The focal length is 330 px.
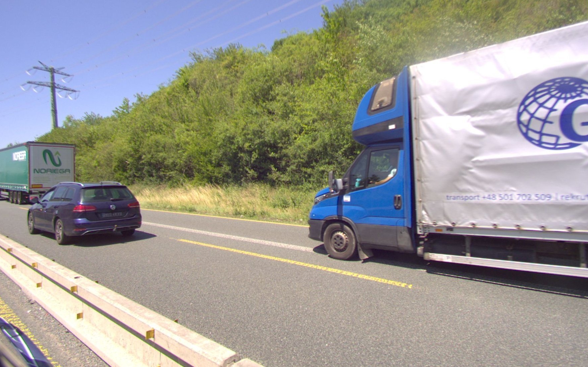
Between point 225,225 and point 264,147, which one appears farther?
point 264,147

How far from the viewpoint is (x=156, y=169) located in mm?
24576

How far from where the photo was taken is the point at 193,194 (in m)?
19.1

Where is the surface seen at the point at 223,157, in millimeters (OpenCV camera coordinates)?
(-4085, -1424, 18900)

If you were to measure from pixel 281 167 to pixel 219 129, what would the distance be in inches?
154

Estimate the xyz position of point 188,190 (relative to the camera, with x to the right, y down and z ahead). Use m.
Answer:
(-6.64, 0.45, 20.67)

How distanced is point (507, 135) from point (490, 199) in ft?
2.79

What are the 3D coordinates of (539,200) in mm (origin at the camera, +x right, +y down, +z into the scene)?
(2927, 197, 4062)

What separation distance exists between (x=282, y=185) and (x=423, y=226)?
1169 centimetres

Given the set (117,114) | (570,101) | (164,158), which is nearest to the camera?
(570,101)

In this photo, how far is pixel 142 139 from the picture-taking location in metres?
24.6

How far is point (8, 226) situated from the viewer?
37.6 ft

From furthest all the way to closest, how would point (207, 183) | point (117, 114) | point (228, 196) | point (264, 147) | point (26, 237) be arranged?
point (117, 114)
point (207, 183)
point (228, 196)
point (264, 147)
point (26, 237)

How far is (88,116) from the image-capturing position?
5936 cm

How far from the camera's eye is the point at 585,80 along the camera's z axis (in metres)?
3.76

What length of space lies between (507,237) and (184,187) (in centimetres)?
1915

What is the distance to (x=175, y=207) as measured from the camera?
6999 mm

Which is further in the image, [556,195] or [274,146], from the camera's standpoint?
[274,146]

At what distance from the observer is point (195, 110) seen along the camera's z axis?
2057 centimetres

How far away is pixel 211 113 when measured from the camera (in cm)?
1972

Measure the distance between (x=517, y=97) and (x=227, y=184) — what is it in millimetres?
16241

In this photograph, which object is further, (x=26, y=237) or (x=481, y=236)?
(x=26, y=237)

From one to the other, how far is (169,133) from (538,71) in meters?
26.7
